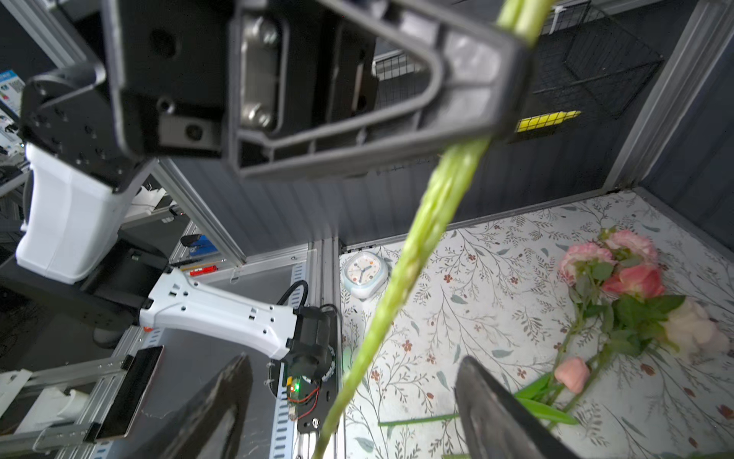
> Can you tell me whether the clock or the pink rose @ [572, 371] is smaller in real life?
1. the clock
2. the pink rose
2. the pink rose
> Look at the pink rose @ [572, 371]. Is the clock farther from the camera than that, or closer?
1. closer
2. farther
2. farther
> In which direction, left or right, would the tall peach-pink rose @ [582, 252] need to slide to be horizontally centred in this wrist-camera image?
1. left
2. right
1. left
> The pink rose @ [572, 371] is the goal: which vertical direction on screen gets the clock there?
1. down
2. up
1. down
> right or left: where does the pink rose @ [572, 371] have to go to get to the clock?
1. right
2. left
2. left
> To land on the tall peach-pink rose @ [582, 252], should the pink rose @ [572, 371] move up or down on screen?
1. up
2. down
1. up
